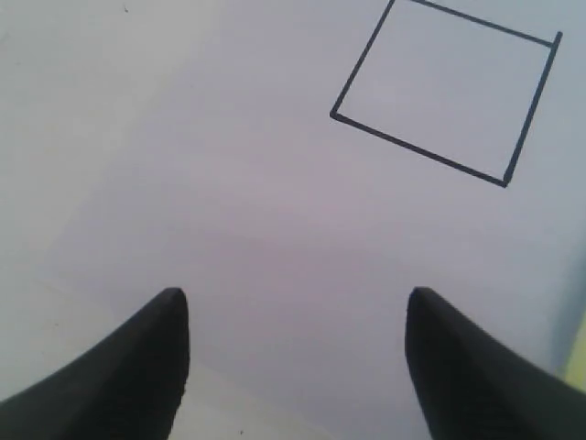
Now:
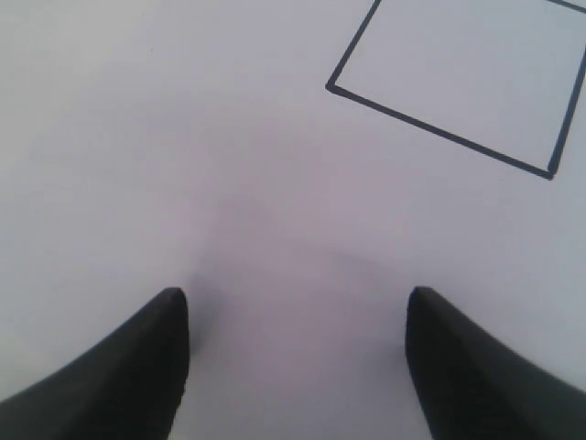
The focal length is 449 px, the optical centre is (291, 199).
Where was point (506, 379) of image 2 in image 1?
on the gripper
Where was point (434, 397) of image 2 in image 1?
on the gripper
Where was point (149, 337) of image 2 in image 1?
on the gripper
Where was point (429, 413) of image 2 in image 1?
on the gripper
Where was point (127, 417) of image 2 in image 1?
on the gripper
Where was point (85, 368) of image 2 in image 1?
on the gripper
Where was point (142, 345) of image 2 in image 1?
on the gripper
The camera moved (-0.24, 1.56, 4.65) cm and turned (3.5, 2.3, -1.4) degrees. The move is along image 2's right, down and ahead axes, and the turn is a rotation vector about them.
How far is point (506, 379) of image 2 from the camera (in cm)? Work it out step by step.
Match in image 1: it moves with the camera, so can't triangulate
Estimated depth ≈ 7.5 cm
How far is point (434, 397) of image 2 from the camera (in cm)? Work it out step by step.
Match in image 1: it moves with the camera, so can't triangulate
Estimated depth ≈ 10.0 cm
